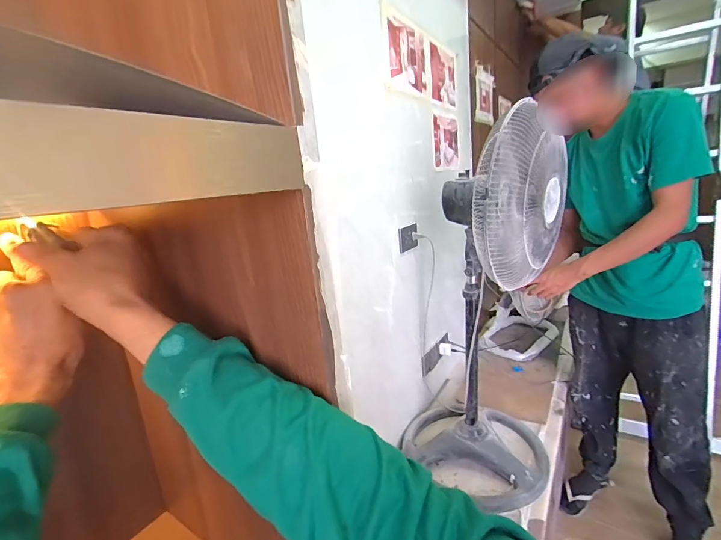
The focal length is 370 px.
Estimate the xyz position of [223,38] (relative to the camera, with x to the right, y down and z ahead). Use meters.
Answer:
(-0.096, -0.163, 0.262)

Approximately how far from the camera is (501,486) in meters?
0.979

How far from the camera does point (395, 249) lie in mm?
1174

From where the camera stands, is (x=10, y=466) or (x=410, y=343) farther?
(x=410, y=343)

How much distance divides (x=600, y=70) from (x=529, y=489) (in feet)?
3.876

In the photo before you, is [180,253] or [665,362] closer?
[180,253]

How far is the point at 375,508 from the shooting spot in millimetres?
231

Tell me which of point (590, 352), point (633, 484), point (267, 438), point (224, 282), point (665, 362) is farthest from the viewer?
point (633, 484)

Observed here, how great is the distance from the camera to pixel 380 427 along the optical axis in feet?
3.426

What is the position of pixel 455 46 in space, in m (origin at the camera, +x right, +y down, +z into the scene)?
(0.405, -0.950, 1.581)

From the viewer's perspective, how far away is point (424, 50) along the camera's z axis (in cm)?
123.8

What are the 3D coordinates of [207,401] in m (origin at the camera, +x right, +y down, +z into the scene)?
(-0.107, 0.092, 0.261)

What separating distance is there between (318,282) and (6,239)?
12.29 inches

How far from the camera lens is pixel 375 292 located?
3.536ft

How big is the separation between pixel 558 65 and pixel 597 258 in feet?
1.941

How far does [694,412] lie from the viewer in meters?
1.104

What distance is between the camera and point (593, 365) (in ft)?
4.283

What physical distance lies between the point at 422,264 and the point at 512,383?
1.899 feet

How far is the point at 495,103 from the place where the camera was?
2055mm

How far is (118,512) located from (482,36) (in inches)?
83.97

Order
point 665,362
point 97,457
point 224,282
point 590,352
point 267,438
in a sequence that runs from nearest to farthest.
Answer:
point 267,438 → point 224,282 → point 97,457 → point 665,362 → point 590,352

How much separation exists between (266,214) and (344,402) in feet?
0.534

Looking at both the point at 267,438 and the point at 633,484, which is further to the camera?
the point at 633,484
